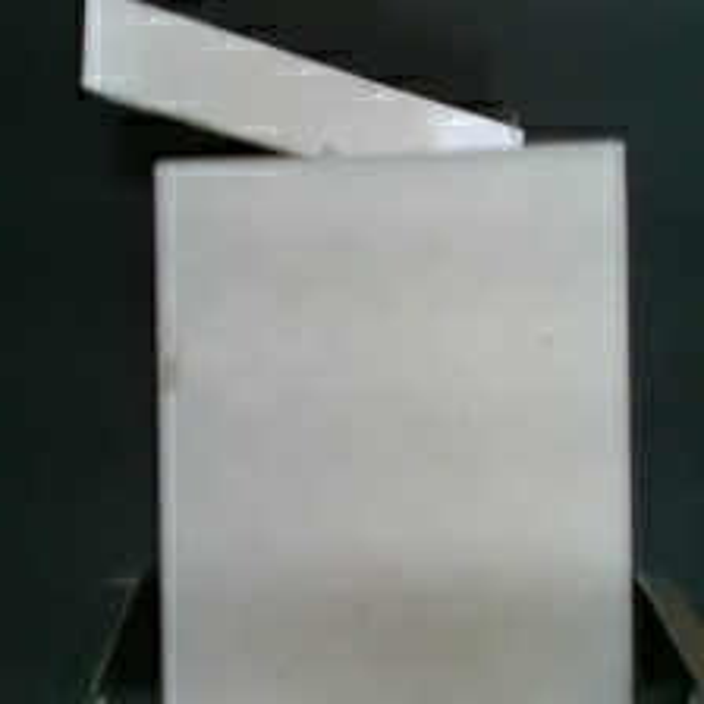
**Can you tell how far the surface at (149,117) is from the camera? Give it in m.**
0.218 meters

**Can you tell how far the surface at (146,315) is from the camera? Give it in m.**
0.225 meters

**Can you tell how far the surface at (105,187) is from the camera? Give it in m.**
0.219 meters

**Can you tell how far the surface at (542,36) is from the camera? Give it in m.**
0.228 meters

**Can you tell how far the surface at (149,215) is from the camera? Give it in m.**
0.221 meters

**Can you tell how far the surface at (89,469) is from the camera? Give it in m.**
0.230 meters

